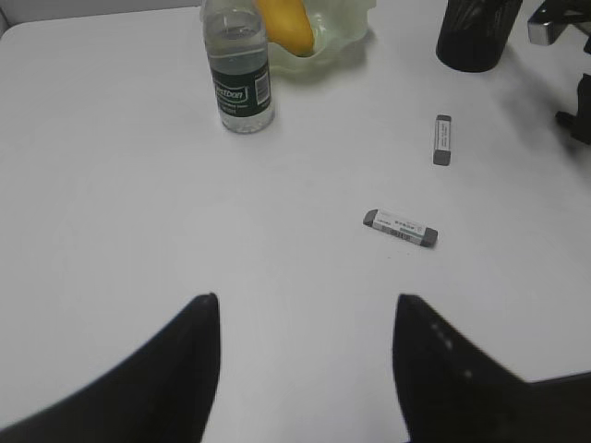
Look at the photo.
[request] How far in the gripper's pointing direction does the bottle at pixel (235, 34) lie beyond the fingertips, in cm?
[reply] 34 cm.
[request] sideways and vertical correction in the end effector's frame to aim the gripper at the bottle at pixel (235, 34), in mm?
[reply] 60 mm left, 72 mm up.
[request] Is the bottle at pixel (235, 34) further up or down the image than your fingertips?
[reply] Up.
